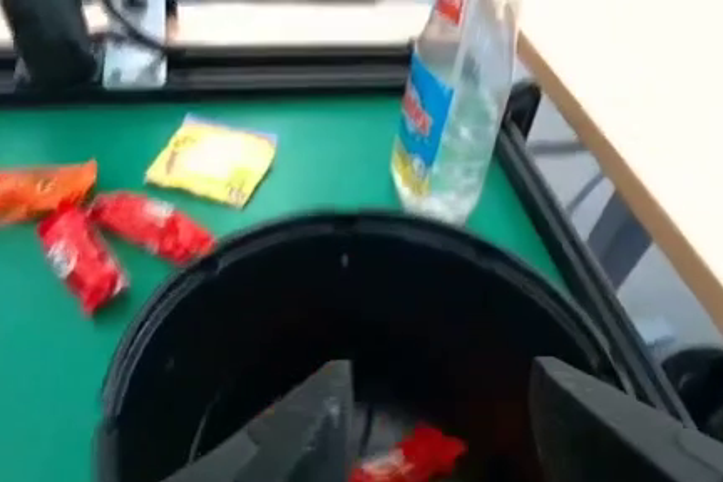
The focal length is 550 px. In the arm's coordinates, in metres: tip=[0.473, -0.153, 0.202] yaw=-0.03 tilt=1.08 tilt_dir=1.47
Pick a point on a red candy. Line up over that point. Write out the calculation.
Red candy: pixel (402, 474)
Where the gripper would land: below the image
Gap right in the image ≈ 0.020 m
Gap up in the image ≈ 0.061 m
Image right, in the arm's axes = (cos(yaw), sin(yaw)) = (cos(-0.03), sin(-0.03)) = (1.000, -0.030)
Image up, in the arm's axes = (-sin(yaw), cos(yaw)) = (0.030, 1.000)
Move = gap right × image right + gap up × image up = 0.020 × (1.000, -0.030) + 0.061 × (0.030, 1.000) = (0.022, 0.060) m
Goal = tip + move = (0.473, -0.153) + (0.022, 0.060) = (0.495, -0.093) m
Length of the move = √(0.022² + 0.060²) = 0.064 m
Lined up to begin with (within 0.02 m)? 0.064 ≥ 0.02, so no
